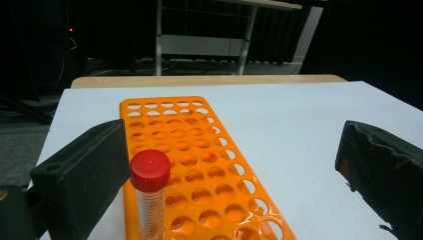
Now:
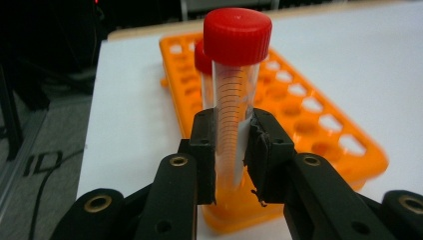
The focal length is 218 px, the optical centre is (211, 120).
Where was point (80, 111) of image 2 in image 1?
[29, 141]
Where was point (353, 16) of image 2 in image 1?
[298, 89]
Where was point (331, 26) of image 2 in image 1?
[280, 97]
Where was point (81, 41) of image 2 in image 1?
[45, 69]
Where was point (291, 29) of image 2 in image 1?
[246, 96]
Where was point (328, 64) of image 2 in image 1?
[273, 134]
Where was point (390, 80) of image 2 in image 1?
[320, 155]
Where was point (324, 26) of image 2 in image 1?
[274, 96]
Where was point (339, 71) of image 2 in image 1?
[281, 142]
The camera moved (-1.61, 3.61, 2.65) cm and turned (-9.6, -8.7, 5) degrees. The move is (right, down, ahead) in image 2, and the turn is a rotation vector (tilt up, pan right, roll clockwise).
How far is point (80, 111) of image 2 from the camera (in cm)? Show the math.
Same point in image 1: (29, 141)
Lens distortion: small
With the camera's turn undone = (29, 141) rotated by (9.6, 8.7, -5) degrees = (81, 117)
Disparity in y = 117 - 111 = 6 px, too small to triangulate
Depth by eye ≈ 123.3 cm
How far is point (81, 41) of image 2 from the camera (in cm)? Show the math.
Same point in image 1: (45, 69)
Lens distortion: small
With the camera's turn undone = (45, 69) rotated by (9.6, 8.7, -5) degrees = (81, 49)
Disparity in y = 49 - 41 = 8 px, too small to triangulate
Depth by eye ≈ 123.0 cm
